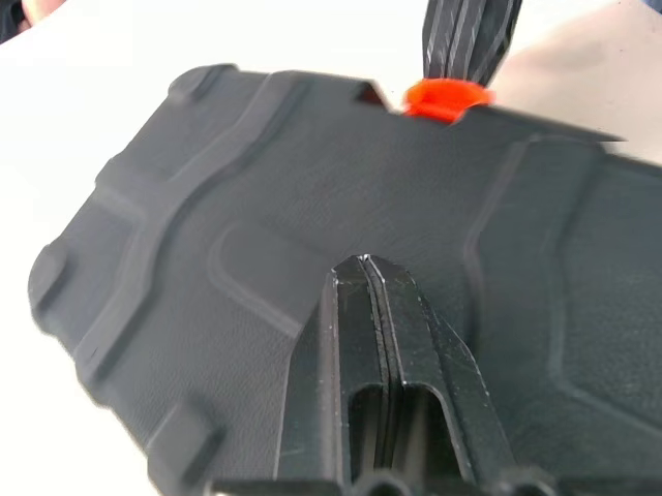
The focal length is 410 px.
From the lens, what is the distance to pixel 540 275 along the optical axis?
0.099 metres

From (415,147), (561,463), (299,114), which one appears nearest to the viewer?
(561,463)

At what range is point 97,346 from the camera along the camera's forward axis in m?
0.138

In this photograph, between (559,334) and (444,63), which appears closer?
(559,334)

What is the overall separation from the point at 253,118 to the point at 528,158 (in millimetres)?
101

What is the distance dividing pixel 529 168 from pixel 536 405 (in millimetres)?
65

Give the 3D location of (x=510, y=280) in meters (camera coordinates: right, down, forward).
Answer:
(0.044, 0.008, 0.100)

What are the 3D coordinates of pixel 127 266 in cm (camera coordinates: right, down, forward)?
(-7.5, 0.6, 15.0)

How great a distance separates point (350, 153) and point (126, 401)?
0.345 feet

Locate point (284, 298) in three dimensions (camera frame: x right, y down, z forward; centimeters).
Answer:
(-1.3, 1.4, 11.5)

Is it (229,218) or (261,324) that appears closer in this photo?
(261,324)

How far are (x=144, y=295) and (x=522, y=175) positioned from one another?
0.125 metres

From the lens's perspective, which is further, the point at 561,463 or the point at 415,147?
the point at 415,147

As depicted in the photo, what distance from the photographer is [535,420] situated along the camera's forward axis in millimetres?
84

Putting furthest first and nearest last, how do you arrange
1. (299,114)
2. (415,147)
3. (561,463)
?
(299,114), (415,147), (561,463)

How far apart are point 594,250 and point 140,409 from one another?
13.1 centimetres

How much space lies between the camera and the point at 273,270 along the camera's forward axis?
121 mm

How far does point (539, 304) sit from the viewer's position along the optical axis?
9.6 centimetres

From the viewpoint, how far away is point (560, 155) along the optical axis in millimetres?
117

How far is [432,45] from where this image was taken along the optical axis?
0.483 ft

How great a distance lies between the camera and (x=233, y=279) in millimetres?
126

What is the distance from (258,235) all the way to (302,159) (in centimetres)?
3.2

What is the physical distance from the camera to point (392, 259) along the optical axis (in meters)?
0.110
